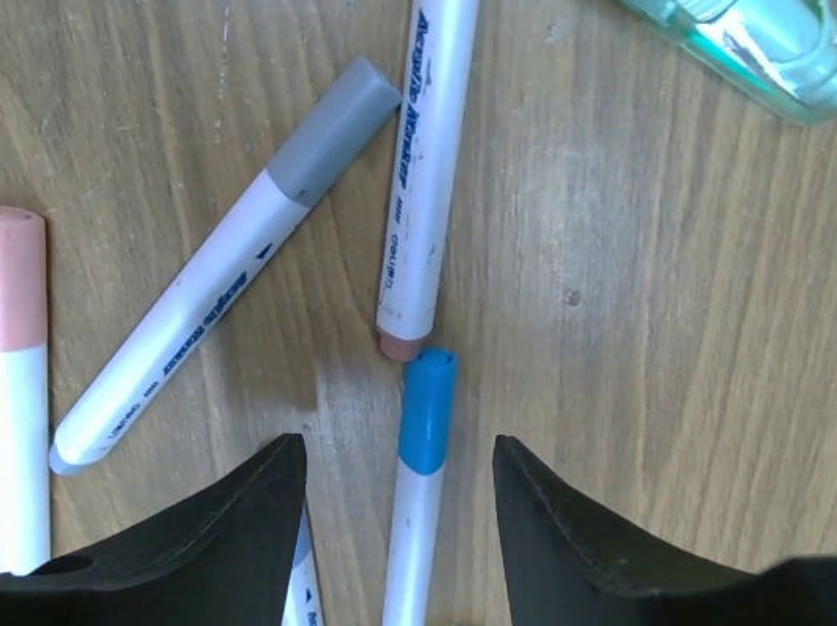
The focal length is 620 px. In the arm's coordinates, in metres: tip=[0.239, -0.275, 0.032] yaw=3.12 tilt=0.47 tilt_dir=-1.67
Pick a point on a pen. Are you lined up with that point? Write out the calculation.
Pen: pixel (345, 119)
Going straight down, the gripper lands at: (398, 431)
Gap right in the picture ≈ -0.010 m
Gap up in the picture ≈ 0.074 m
Picture right, in the arm's axes = (cos(yaw), sin(yaw)) = (cos(3.12), sin(3.12)) = (-1.000, 0.022)
Picture up, in the arm's axes = (-sin(yaw), cos(yaw)) = (-0.022, -1.000)
Move = gap right × picture right + gap up × picture up = -0.010 × (-1.000, 0.022) + 0.074 × (-0.022, -1.000) = (0.008, -0.074) m
Target = tip + move = (0.239, -0.275) + (0.008, -0.074) = (0.247, -0.349) m
Length of the move = √(0.008² + (-0.074)²) = 0.074 m
Lined up (within 0.02 m)? 0.074 ≥ 0.02, so no
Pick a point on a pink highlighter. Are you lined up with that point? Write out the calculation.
Pink highlighter: pixel (11, 233)
Going straight down, the gripper lands at: (398, 431)
Gap right in the picture ≈ -0.081 m
Gap up in the picture ≈ 0.052 m
Picture right, in the arm's axes = (cos(yaw), sin(yaw)) = (cos(3.12), sin(3.12)) = (-1.000, 0.022)
Picture up, in the arm's axes = (-sin(yaw), cos(yaw)) = (-0.022, -1.000)
Move = gap right × picture right + gap up × picture up = -0.081 × (-1.000, 0.022) + 0.052 × (-0.022, -1.000) = (0.080, -0.054) m
Target = tip + move = (0.239, -0.275) + (0.080, -0.054) = (0.319, -0.329) m
Length of the move = √(0.080² + (-0.054)²) = 0.097 m
Lined up (within 0.02 m)? 0.097 ≥ 0.02, so no
